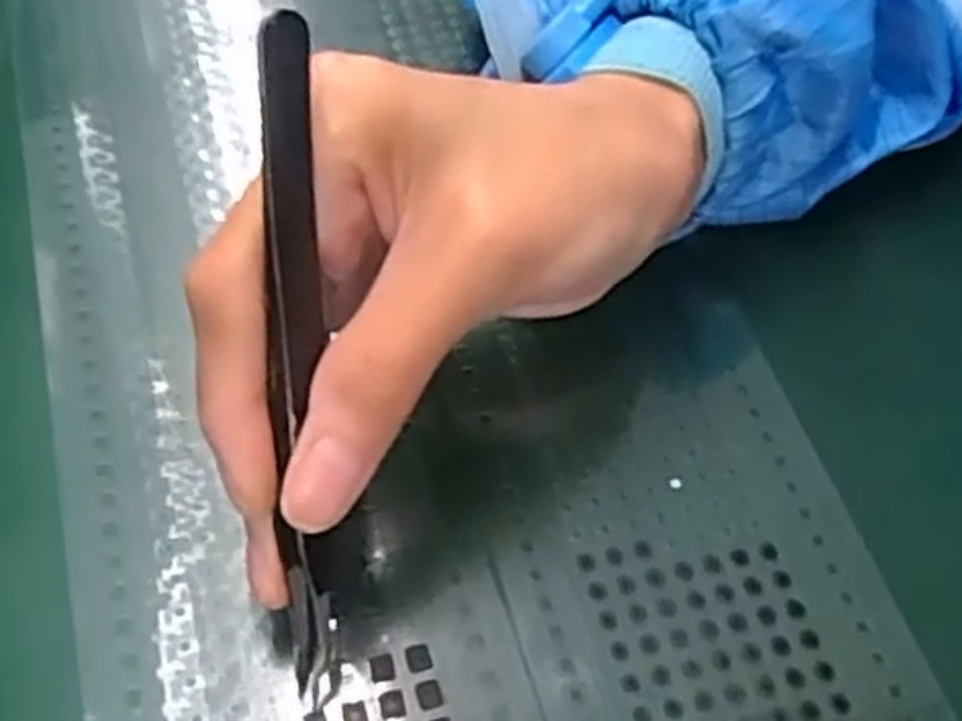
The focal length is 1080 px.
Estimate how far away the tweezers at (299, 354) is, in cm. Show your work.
Edge pixels: (265, 16), (334, 687)
Real span parallel to the image plane ≈ 11.2 cm
Span in the image = √((334 - 265)² + (687 - 16)²) = 675 px
Depth = focal length · real span / span in the image = 1080 · 11.2 / 675 = 17.9 cm
